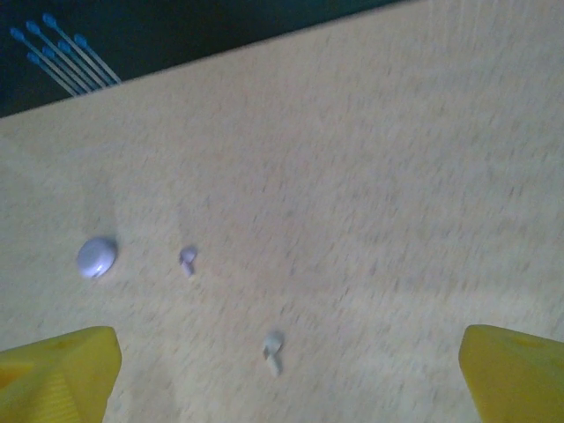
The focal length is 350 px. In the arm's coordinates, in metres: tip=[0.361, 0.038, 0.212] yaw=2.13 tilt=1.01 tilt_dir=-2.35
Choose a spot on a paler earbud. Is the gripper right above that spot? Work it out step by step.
Paler earbud: pixel (273, 345)
Where the gripper would land: (381, 384)
Gap right in the image ≈ -0.087 m
Gap up in the image ≈ 0.032 m
Image right, in the arm's axes = (cos(yaw), sin(yaw)) = (cos(2.13), sin(2.13)) = (-0.531, 0.848)
Image up, in the arm's axes = (-sin(yaw), cos(yaw)) = (-0.848, -0.531)
Move = gap right × image right + gap up × image up = -0.087 × (-0.531, 0.848) + 0.032 × (-0.848, -0.531) = (0.019, -0.091) m
New position = tip + move = (0.361, 0.038) + (0.019, -0.091) = (0.380, -0.053) m
Distance to move = √(0.019² + (-0.091)²) = 0.093 m
Lined up (within 0.02 m)? 0.093 ≥ 0.02, so no
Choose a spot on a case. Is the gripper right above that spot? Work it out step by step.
Case: pixel (96, 256)
Where the gripper would land: (381, 384)
Gap right in the image ≈ -0.304 m
Gap up in the image ≈ 0.140 m
Image right, in the arm's axes = (cos(yaw), sin(yaw)) = (cos(2.13), sin(2.13)) = (-0.531, 0.848)
Image up, in the arm's axes = (-sin(yaw), cos(yaw)) = (-0.848, -0.531)
Move = gap right × image right + gap up × image up = -0.304 × (-0.531, 0.848) + 0.140 × (-0.848, -0.531) = (0.043, -0.332) m
New position = tip + move = (0.361, 0.038) + (0.043, -0.332) = (0.404, -0.294) m
Distance to move = √(0.043² + (-0.332)²) = 0.335 m
Lined up (within 0.02 m)? 0.335 ≥ 0.02, so no
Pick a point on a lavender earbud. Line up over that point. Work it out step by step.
Lavender earbud: pixel (188, 256)
Where the gripper would land: (381, 384)
Gap right in the image ≈ -0.188 m
Gap up in the image ≈ 0.129 m
Image right, in the arm's axes = (cos(yaw), sin(yaw)) = (cos(2.13), sin(2.13)) = (-0.531, 0.848)
Image up, in the arm's axes = (-sin(yaw), cos(yaw)) = (-0.848, -0.531)
Move = gap right × image right + gap up × image up = -0.188 × (-0.531, 0.848) + 0.129 × (-0.848, -0.531) = (-0.010, -0.228) m
New position = tip + move = (0.361, 0.038) + (-0.010, -0.228) = (0.351, -0.190) m
Distance to move = √((-0.010)² + (-0.228)²) = 0.228 m
Lined up to begin with (within 0.02 m)? 0.228 ≥ 0.02, so no
